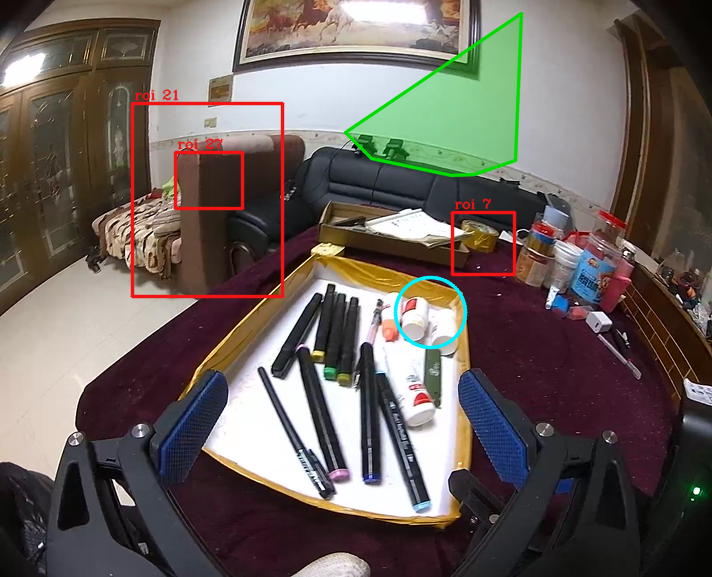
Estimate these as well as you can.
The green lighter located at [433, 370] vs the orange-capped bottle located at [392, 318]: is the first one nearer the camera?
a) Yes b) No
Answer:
a)
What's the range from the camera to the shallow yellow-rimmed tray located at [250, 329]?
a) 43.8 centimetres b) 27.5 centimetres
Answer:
b)
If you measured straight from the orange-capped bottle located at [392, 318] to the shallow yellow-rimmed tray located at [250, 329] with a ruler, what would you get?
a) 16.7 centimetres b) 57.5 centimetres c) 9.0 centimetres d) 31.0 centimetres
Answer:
a)
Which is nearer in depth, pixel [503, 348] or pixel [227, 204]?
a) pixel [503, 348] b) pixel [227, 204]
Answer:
a)
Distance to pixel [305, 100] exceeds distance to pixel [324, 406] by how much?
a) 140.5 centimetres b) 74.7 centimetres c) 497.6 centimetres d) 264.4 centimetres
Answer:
a)
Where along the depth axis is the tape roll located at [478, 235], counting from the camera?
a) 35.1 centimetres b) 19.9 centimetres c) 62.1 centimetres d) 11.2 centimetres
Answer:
c)
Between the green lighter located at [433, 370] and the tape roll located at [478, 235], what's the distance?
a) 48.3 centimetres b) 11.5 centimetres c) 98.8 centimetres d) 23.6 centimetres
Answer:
a)
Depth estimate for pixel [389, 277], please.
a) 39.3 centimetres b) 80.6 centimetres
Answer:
a)
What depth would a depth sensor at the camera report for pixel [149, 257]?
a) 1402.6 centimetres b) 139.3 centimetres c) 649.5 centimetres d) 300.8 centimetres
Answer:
b)
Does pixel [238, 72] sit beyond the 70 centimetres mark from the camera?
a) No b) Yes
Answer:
b)
